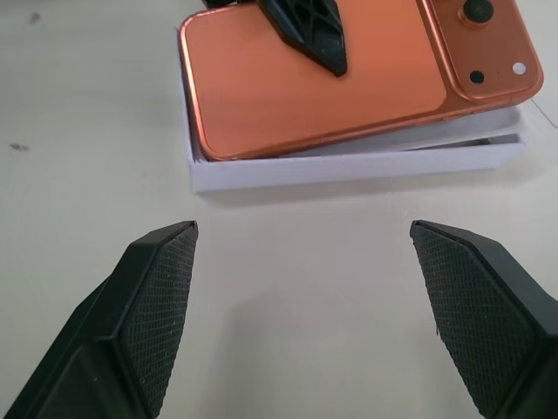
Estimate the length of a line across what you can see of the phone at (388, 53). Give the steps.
Physical size ≈ 15.5 cm
Endpoints: (188, 94), (524, 26)
Size in pixels = √((524 - 188)² + (94 - 26)²) = 343 px
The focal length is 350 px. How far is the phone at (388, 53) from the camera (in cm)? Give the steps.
Distance from the camera = focal length · physical size / size in pixels = 350 · 15.5 / 343 = 15.8 cm
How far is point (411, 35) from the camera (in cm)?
15.7
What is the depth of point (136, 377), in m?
0.061
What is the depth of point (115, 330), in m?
0.057
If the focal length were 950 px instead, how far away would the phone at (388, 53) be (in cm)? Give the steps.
Distance from the camera = focal length · physical size / size in pixels = 950 · 15.5 / 343 = 42.9 cm
